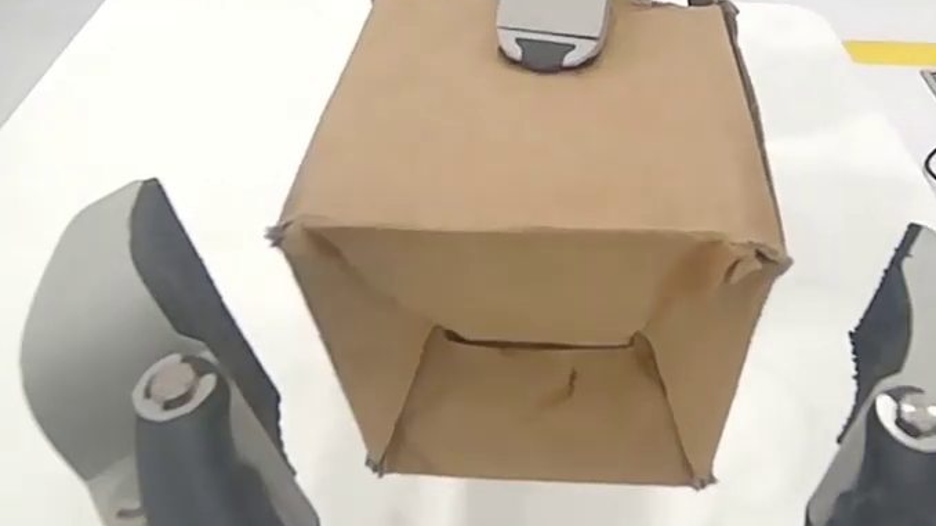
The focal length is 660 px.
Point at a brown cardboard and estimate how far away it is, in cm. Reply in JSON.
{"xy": [537, 275], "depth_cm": 11.0}
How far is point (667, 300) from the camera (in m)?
0.115
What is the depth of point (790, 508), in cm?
27.7
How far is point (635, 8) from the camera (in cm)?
14.7
